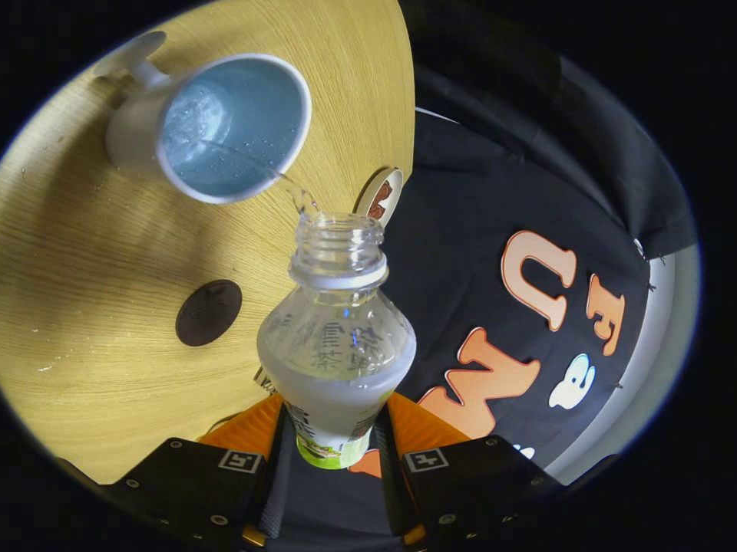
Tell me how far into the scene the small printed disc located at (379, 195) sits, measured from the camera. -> 49.8cm.
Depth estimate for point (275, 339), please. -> 8.1cm.
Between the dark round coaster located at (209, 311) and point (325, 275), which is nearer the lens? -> Point (325, 275).
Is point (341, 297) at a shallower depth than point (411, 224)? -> Yep.
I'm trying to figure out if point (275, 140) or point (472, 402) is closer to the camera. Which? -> Point (275, 140).
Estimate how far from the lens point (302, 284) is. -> 7.8cm.
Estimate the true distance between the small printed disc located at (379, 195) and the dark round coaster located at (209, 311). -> 40.4cm.
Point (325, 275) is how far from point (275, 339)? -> 3.3cm.
